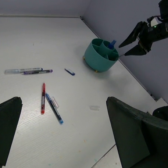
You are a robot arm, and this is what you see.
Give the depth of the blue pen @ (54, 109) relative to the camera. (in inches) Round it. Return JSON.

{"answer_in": 18}

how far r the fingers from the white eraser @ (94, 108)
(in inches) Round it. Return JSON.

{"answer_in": 16}

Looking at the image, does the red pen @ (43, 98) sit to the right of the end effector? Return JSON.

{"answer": false}

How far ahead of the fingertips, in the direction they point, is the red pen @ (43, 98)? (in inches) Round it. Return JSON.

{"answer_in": 7}

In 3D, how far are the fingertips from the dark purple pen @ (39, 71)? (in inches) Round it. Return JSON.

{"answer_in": 16}

